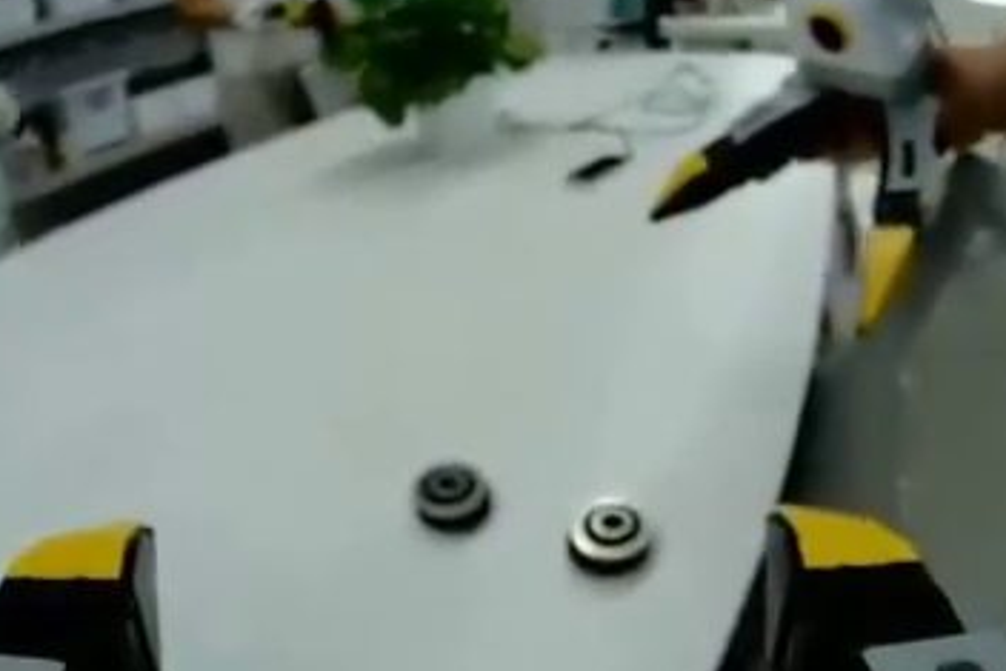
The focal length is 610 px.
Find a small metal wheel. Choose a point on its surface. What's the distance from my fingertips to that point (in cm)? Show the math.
Where the fingertips would meet: pixel (468, 533), depth: about 11.6 cm
Small metal wheel: pixel (452, 495), depth: about 30.9 cm
Forward = object depth - fingertip depth = 30.9 - 11.6 = 19.3 cm
Right of the fingertips: about -0.3 cm
Down from the fingertips: about 7.4 cm
Total distance = sqrt(forward^2 + right^2 + down^2) = sqrt(19.3^2 + (-0.3)^2 + 7.4^2) = 20.7 cm
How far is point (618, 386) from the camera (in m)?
0.401
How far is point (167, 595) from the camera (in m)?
0.273
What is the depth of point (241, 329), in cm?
55.6
